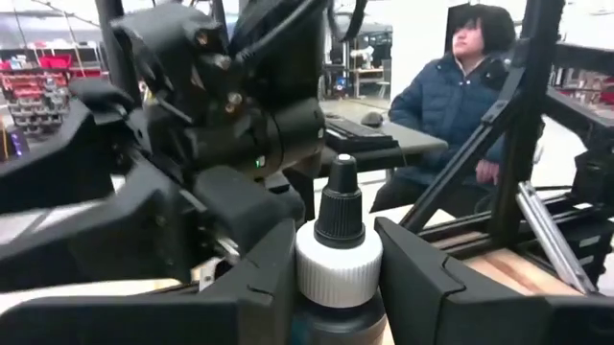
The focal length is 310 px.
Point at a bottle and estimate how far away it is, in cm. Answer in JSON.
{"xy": [340, 314], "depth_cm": 9.0}
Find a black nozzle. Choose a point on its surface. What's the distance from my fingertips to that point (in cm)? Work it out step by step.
Where the fingertips would meet: at (338, 229), depth ≈ 11.0 cm
Black nozzle: at (340, 228), depth ≈ 8.9 cm
Forward = object depth - fingertip depth = 8.9 - 11.0 = -2.1 cm
Right of the fingertips ≈ -0.1 cm
Down from the fingertips ≈ -0.4 cm
Straight-line distance = sqrt(forward^2 + right^2 + down^2) = sqrt((-2.1)^2 + (-0.1)^2 + (-0.4)^2) = 2.1 cm
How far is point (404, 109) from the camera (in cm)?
128.3
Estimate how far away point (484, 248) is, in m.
0.459
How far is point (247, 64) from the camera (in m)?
0.173
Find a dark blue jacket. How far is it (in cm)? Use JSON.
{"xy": [439, 106], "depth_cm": 115.9}
